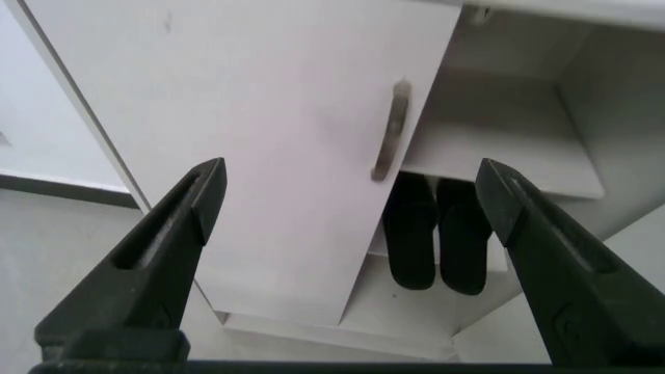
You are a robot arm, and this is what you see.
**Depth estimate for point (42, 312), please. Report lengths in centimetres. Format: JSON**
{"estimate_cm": 68.2}

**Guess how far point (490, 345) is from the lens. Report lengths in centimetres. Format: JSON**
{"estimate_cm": 49.5}

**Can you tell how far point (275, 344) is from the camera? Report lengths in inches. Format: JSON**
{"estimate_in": 23.5}

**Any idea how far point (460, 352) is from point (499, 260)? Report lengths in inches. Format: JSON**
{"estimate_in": 7.9}

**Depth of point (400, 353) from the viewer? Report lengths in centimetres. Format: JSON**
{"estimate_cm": 58.5}

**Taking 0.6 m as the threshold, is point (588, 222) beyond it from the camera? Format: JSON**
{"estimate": false}

